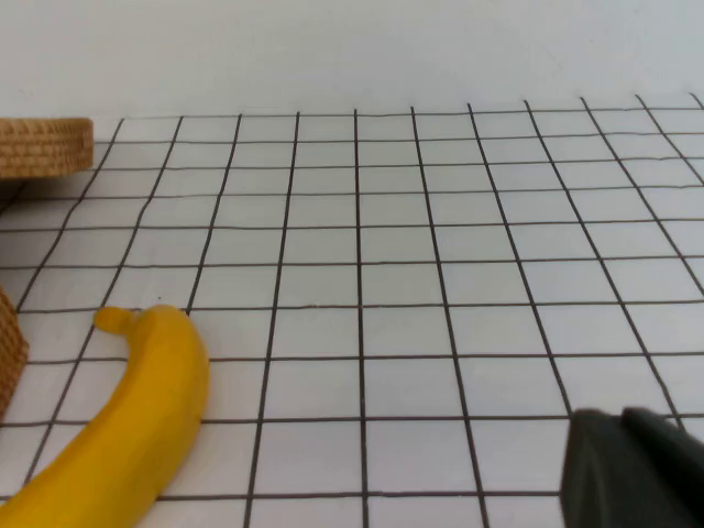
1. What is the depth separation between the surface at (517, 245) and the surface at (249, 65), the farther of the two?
11.8 cm
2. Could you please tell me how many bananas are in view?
There is one banana in view.
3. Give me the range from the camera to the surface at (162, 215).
46.9 cm
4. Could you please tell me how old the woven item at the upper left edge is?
Sorry, I can't tell its age.
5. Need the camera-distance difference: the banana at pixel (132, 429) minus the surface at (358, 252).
-15.9 cm
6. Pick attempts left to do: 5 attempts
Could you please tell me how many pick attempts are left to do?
There are 5 attempts left to do.
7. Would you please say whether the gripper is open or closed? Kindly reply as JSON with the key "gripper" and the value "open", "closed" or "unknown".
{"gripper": "unknown"}
